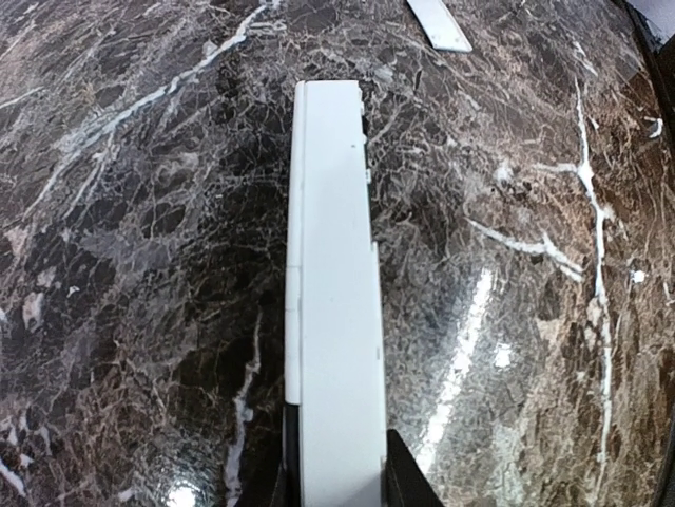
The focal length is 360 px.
The depth of the spot at (364,149) is 10.2 cm.
Depth comparison of the spot at (149,390) and the spot at (537,360): the farther is the spot at (537,360).
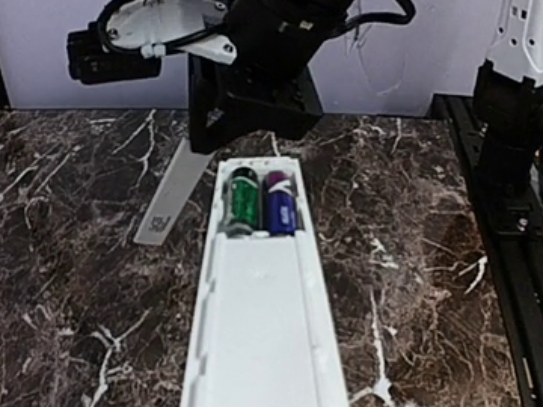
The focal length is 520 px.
The depth of the spot at (341,44) is 71.9 cm.
Depth comparison of the spot at (42,137) and the spot at (350,344): the farther is the spot at (42,137).
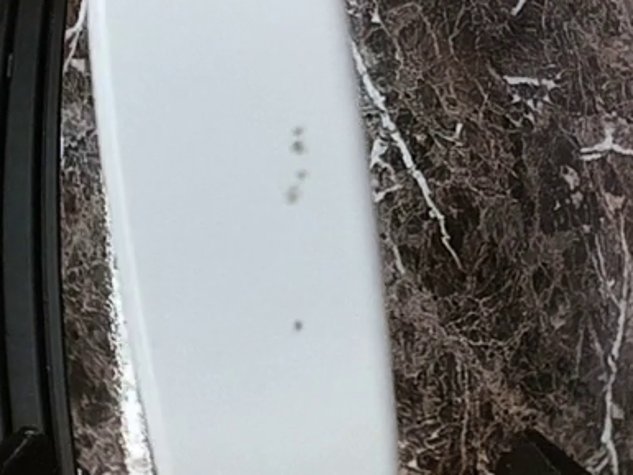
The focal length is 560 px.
The depth of the spot at (226,186) is 5.4 cm.
Depth comparison of the spot at (377,459) and the spot at (433,365): the farther is the spot at (433,365).
